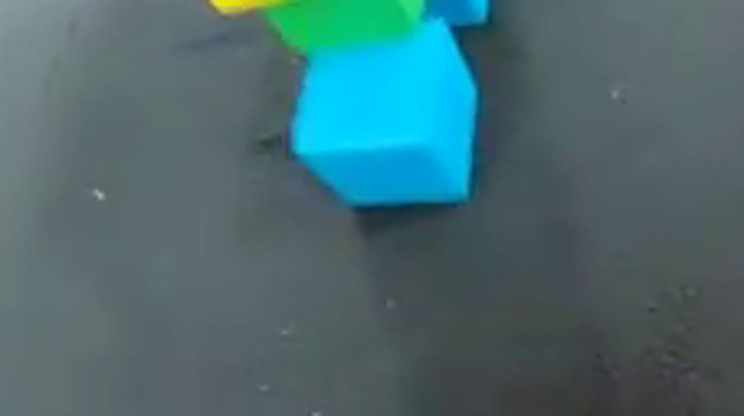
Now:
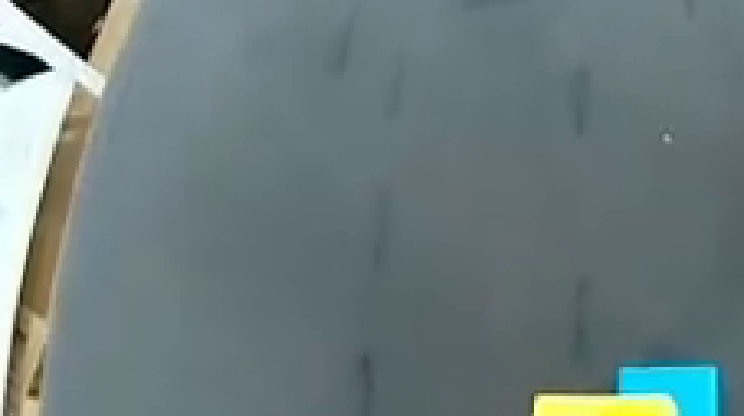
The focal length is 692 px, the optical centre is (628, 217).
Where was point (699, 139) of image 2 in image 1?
out of view
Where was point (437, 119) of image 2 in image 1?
out of view
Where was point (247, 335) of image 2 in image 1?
out of view
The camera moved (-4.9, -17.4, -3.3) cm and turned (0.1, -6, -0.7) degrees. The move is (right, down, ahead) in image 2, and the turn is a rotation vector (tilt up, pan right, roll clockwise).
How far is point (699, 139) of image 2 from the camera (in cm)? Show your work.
Match in image 1: out of view, so can't triangulate
Depth by eye ≈ 26.4 cm
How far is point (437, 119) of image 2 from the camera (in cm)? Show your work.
Match in image 1: out of view, so can't triangulate
Depth by eye ≈ 28.2 cm
